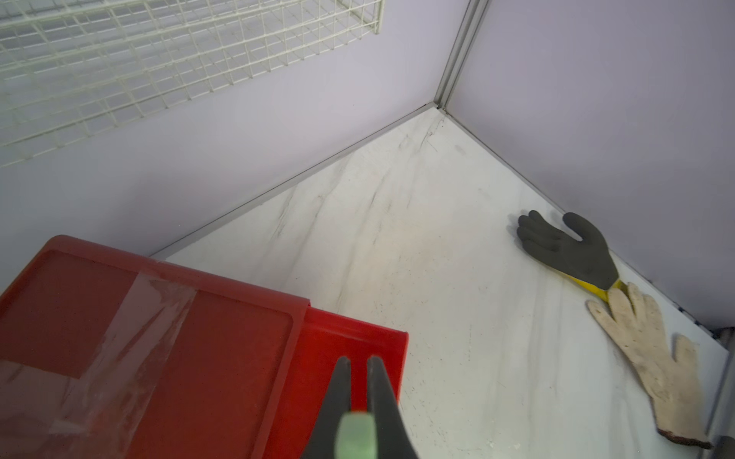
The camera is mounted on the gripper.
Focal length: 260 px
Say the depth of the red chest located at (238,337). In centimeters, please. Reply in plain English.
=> Measured from the camera, the red chest located at (238,337) is 17.9 cm away.
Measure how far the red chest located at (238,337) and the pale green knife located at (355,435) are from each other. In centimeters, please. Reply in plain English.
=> Taking depth into account, the red chest located at (238,337) and the pale green knife located at (355,435) are 14.6 cm apart.
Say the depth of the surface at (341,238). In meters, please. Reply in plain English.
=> The camera sees the surface at (341,238) at a depth of 0.468 m.
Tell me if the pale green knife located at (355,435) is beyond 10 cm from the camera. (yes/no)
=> No.
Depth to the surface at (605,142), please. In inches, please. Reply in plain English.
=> The surface at (605,142) appears at a camera distance of 18.8 in.
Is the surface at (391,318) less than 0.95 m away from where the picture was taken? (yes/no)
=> Yes.
